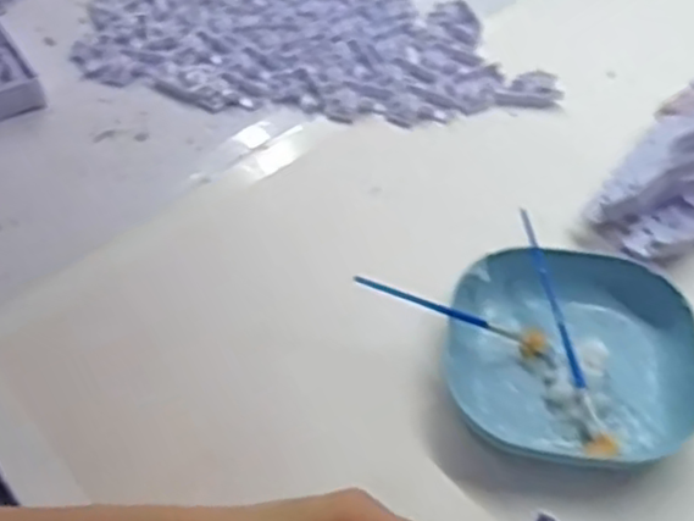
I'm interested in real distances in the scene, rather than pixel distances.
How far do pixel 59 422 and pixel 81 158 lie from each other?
232 mm

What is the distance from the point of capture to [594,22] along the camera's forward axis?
0.716 metres

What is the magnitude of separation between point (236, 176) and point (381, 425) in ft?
0.749

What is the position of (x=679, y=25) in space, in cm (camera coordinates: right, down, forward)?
(28.1, -19.9, 71.3)

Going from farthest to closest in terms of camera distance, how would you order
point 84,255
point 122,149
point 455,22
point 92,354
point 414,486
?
1. point 455,22
2. point 122,149
3. point 84,255
4. point 92,354
5. point 414,486

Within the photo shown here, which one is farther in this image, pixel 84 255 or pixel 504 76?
pixel 504 76

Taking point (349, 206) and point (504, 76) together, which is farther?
point (504, 76)

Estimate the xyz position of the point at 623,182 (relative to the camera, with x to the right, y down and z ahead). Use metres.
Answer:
(0.187, -0.052, 0.565)

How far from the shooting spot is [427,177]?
24.07 inches

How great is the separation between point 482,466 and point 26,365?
283 mm

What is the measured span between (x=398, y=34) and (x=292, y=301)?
28.3 centimetres

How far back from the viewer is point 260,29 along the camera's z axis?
0.717m

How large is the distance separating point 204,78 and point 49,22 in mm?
181

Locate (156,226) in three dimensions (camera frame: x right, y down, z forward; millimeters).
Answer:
(-136, -24, 587)

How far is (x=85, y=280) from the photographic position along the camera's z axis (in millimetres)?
552

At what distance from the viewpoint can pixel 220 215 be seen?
1.942 ft

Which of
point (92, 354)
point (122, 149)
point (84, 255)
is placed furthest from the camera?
point (122, 149)

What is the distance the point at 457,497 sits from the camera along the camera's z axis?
1.502 feet

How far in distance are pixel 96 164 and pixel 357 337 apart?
0.255 m

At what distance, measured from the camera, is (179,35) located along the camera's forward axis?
0.718m

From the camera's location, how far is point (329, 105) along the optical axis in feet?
2.153

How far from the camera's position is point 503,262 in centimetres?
51.7

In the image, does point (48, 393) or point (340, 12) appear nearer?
point (48, 393)
